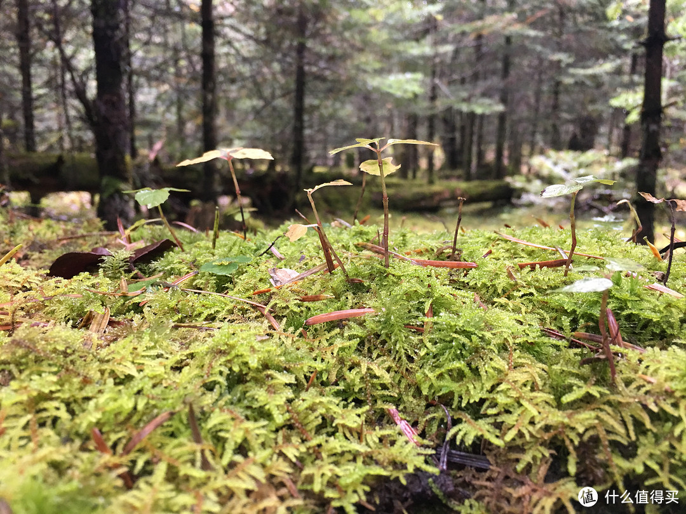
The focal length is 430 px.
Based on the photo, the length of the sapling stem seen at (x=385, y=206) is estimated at 4 cm.
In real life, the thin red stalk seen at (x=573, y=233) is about 3 cm long.
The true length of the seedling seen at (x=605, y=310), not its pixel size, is 3 cm.
